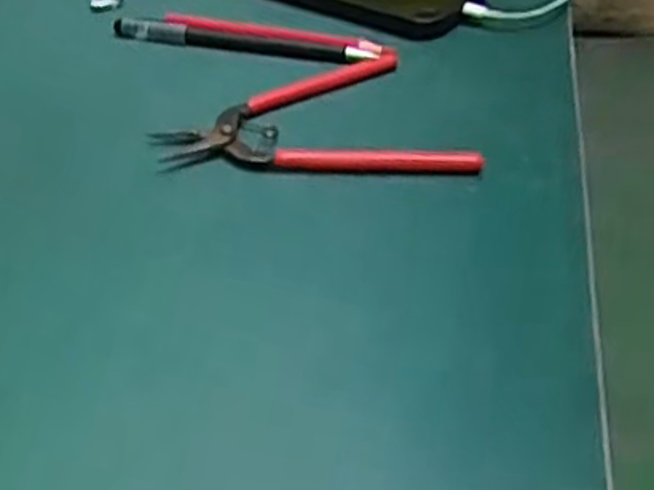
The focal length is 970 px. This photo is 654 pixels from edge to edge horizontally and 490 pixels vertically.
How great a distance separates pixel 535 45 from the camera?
1.922 feet

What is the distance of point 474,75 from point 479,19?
2.32 inches

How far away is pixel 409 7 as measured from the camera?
27.41 inches

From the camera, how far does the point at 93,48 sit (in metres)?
0.571

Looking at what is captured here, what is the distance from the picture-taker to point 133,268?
40.9 cm

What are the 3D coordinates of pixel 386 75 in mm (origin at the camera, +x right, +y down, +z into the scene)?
(33, -95, 548)

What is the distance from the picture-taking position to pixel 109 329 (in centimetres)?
38.7

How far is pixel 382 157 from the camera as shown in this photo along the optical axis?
0.462 m

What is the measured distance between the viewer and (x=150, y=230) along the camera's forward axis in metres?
0.429

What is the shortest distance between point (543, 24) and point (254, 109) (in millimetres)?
200

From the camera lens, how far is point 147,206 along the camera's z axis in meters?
0.441

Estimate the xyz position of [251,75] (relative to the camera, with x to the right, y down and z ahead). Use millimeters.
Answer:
(-44, -97, 559)

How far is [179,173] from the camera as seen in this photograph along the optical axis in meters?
0.459

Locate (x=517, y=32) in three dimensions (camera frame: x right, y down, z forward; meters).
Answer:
(0.114, -0.127, 0.592)
